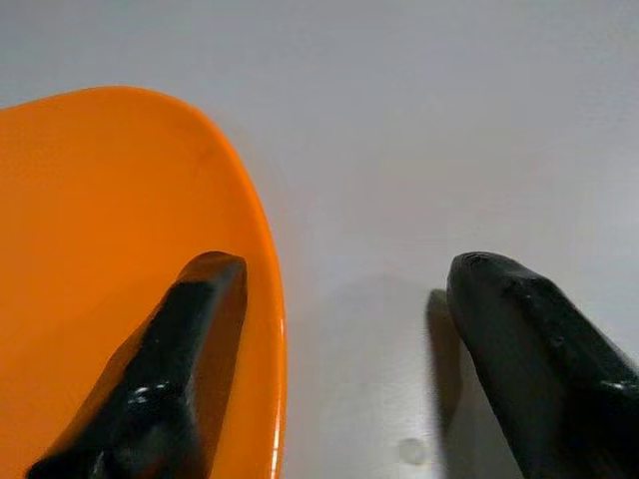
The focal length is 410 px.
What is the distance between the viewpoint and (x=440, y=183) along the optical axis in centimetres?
12.3

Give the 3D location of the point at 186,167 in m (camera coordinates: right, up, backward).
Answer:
(-0.044, 0.022, -0.133)

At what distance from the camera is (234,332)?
0.281ft

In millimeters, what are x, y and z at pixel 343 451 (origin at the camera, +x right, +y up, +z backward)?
(5, -47, -87)

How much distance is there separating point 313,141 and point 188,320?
89mm

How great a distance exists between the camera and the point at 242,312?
9.2 centimetres

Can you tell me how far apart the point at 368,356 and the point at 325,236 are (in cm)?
3.8

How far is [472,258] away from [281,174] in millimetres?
70

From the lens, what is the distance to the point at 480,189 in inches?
4.72

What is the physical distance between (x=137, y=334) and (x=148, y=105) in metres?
0.102

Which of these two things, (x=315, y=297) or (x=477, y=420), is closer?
(x=477, y=420)

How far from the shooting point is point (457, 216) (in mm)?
116

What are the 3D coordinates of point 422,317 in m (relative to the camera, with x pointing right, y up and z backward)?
(0.026, -0.021, -0.101)

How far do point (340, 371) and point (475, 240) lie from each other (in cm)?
5.1

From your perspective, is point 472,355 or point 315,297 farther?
point 315,297

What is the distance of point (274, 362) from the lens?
8.4cm

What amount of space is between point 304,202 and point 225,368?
0.203 feet

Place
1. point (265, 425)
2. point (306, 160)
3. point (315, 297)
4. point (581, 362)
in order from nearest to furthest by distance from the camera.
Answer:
point (581, 362) < point (265, 425) < point (315, 297) < point (306, 160)

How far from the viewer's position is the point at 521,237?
0.110m

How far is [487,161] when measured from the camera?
0.409 ft

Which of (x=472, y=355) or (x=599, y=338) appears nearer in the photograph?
(x=599, y=338)

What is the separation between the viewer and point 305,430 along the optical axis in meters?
0.090

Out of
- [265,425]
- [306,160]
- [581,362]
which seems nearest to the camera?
[581,362]
